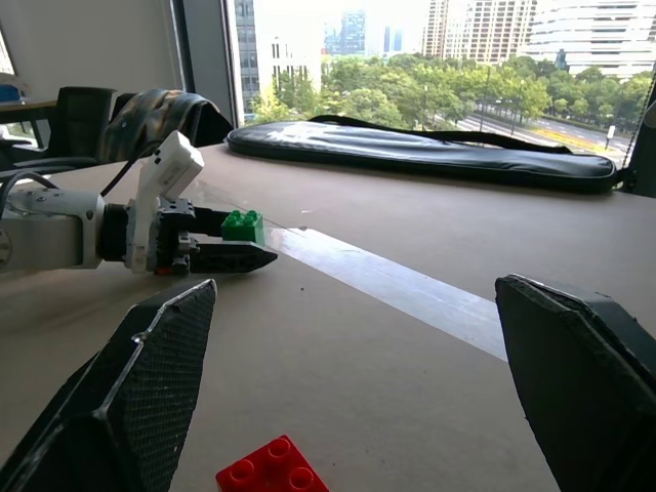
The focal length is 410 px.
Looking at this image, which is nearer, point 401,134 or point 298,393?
point 298,393

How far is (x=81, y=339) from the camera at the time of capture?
275mm

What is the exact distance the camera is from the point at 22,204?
0.288m

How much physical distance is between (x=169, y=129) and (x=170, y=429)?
108.4cm

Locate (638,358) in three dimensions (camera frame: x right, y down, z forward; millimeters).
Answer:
(47, 16, 60)

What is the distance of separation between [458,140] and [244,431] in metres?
0.707

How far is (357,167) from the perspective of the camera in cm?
66.3

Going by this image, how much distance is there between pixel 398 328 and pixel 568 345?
0.692 ft

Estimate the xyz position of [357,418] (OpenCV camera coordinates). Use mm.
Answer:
(18, 89, 211)

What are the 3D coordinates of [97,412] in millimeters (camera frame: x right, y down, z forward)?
(-32, 23, 56)

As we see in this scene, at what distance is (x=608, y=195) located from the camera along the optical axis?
50.8 cm

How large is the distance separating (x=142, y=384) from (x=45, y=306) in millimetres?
310

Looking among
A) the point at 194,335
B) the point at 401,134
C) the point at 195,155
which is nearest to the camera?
the point at 194,335

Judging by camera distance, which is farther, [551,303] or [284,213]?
[284,213]

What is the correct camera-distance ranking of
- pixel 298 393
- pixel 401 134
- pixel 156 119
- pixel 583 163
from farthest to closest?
pixel 156 119, pixel 401 134, pixel 583 163, pixel 298 393

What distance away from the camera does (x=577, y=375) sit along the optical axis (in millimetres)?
67

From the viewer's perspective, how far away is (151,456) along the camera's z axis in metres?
0.067

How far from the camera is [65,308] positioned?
310 mm

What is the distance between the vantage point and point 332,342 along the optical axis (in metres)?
0.266

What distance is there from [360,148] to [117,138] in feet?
2.362

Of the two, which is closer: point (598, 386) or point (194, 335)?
point (598, 386)

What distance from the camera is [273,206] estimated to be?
49.9 centimetres

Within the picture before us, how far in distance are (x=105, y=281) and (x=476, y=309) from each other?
0.301 meters
